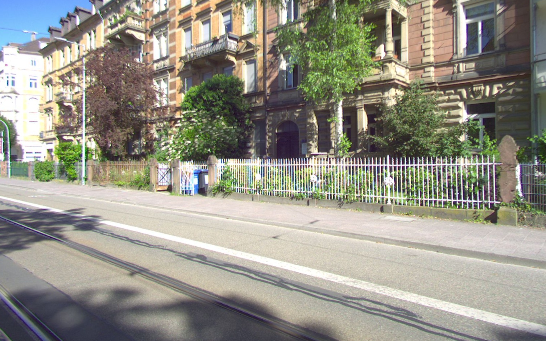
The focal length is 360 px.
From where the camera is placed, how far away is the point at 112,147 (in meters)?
21.3

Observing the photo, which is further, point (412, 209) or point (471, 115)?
point (471, 115)

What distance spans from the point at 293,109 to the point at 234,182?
7.06 metres

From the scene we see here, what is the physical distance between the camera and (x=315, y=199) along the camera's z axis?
11107 millimetres

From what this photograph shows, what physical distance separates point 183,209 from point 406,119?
855 centimetres

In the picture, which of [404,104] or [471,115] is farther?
[404,104]

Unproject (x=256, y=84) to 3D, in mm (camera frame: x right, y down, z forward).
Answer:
(-967, -4889, 21120)

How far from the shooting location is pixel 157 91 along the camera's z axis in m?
24.4

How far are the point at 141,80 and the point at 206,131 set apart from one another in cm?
711

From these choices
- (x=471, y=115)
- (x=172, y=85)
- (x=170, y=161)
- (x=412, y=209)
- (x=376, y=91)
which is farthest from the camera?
(x=172, y=85)

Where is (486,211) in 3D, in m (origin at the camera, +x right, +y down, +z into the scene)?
(4.77, 0.90, 8.02)

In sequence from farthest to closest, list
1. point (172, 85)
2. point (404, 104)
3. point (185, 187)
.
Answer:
1. point (172, 85)
2. point (185, 187)
3. point (404, 104)

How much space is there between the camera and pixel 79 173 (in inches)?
949

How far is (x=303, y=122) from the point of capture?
18794 mm

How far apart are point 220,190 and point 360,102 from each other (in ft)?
21.4

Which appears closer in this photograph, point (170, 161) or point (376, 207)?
point (376, 207)

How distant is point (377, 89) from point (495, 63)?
4184 millimetres

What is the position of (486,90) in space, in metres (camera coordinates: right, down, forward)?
(7.84, -2.85, 12.98)

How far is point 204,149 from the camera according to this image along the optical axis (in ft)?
61.3

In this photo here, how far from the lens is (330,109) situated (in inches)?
609

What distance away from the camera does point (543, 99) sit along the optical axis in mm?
11805

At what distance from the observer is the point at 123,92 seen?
20.7 m

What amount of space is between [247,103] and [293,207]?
1188cm
